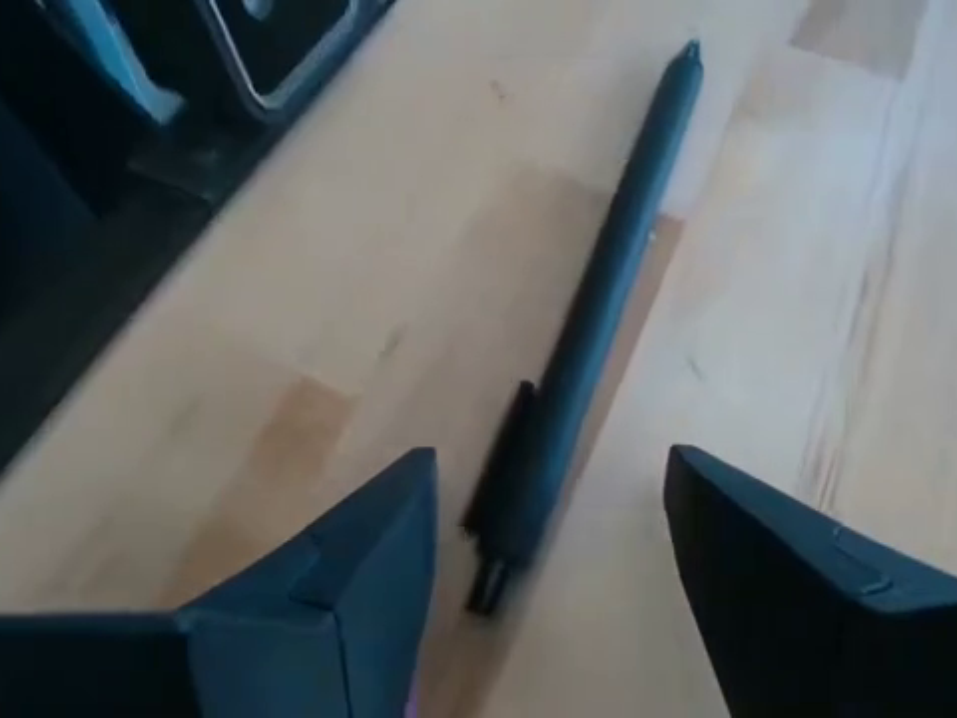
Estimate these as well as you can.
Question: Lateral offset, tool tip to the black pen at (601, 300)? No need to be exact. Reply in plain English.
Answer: About 11 millimeters right, I think.

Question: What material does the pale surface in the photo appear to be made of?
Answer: Light-coloured wood

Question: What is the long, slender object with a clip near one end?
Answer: A pen

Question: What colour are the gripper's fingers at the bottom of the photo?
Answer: The gripper's fingers are black.

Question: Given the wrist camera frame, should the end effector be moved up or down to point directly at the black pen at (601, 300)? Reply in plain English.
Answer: Up in the wrist-cam view.

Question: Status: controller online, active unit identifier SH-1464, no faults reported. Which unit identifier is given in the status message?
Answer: SH-1464

